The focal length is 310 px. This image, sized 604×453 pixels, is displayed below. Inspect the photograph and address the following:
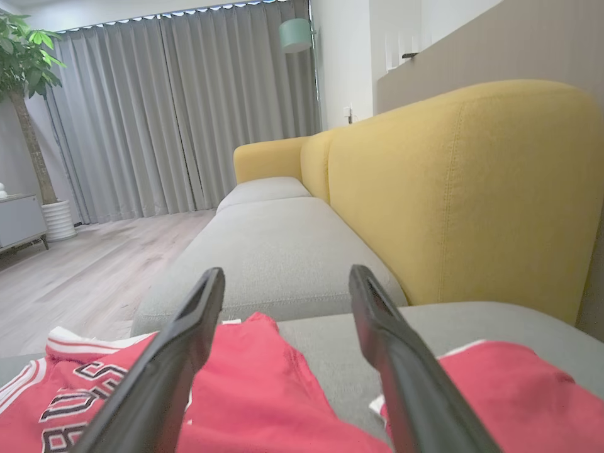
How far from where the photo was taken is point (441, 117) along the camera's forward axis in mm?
551

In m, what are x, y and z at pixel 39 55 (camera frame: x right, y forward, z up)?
(-2.264, 2.580, 1.487)

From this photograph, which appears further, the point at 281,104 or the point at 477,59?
the point at 281,104

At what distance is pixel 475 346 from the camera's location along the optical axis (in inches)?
11.00

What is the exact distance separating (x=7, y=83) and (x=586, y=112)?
3699 mm

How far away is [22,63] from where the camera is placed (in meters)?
2.468

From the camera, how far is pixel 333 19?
2.406 meters

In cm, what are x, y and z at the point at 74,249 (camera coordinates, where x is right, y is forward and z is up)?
(-190.0, 245.3, -18.7)

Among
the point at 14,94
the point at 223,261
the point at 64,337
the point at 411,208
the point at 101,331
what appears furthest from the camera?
the point at 14,94

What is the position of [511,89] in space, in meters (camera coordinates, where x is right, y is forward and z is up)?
(0.333, 0.521, 0.218)

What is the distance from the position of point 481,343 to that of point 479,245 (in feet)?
0.973

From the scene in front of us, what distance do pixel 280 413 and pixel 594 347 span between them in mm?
372

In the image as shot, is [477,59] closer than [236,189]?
Yes

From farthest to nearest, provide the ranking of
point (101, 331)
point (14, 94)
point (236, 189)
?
point (14, 94) > point (236, 189) > point (101, 331)

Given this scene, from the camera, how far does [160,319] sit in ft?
1.829

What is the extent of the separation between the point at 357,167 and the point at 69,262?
2189 millimetres

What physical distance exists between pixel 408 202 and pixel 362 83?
148.2 centimetres

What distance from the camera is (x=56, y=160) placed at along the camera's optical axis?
10.764ft

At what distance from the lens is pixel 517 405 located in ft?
0.709

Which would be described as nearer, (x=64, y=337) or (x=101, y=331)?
(x=64, y=337)

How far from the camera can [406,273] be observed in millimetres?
645

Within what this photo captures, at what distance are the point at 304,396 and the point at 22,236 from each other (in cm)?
299.8

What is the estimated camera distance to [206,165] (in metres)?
3.550
